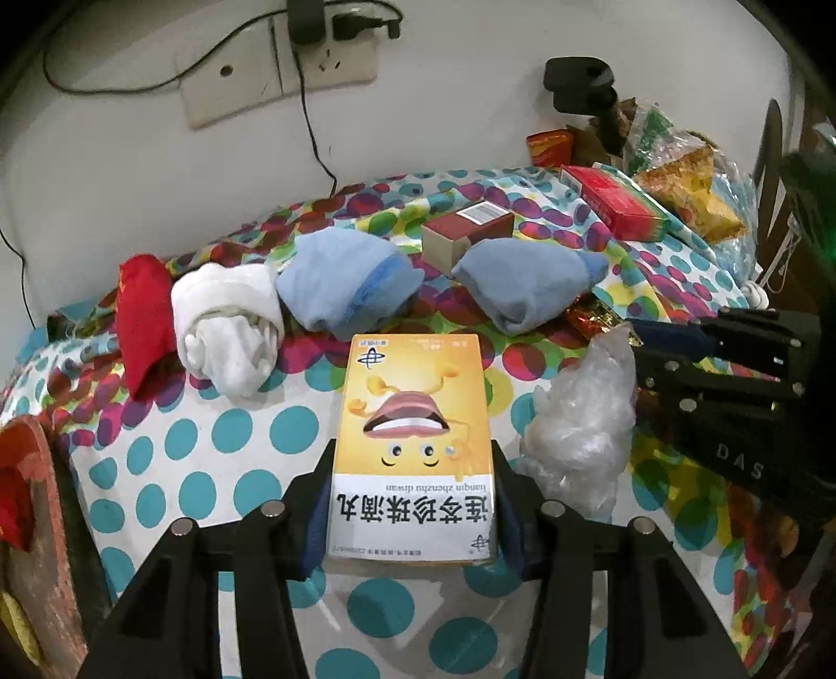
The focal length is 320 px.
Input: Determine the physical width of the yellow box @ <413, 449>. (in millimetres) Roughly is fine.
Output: about 50 mm
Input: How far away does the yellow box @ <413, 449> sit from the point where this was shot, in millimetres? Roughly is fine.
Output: about 99 mm
